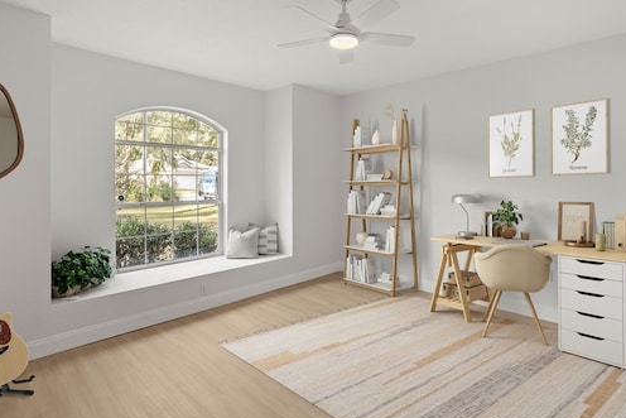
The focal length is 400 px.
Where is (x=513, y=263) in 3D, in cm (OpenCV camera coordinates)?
(154, 41, 307)

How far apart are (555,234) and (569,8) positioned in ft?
6.38

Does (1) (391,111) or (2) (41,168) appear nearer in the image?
(2) (41,168)

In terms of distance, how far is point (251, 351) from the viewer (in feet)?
10.3

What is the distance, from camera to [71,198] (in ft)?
12.3

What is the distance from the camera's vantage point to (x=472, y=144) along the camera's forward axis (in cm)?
424

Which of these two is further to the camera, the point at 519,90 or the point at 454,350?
the point at 519,90

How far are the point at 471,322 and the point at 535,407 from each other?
52.9 inches

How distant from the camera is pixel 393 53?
3.74m

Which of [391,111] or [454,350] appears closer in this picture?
[454,350]

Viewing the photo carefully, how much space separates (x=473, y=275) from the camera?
3926 mm

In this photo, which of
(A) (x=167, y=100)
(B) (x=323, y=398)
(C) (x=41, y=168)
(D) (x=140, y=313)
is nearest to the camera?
(B) (x=323, y=398)

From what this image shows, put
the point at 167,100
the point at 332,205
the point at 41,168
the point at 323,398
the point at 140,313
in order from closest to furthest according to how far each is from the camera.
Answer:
the point at 323,398, the point at 41,168, the point at 140,313, the point at 167,100, the point at 332,205

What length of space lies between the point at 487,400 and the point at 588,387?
70cm

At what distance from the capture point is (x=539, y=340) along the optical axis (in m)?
3.25

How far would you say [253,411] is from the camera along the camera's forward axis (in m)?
2.35

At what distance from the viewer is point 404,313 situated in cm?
393

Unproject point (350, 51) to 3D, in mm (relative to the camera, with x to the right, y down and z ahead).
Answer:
(273, -1155, 2864)

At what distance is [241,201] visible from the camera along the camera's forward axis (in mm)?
5189

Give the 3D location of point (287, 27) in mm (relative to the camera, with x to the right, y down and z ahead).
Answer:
(-202, -1431, 3080)

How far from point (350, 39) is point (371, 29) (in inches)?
28.8

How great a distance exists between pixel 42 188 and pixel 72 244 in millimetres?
950

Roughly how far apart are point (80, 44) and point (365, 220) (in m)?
3.68
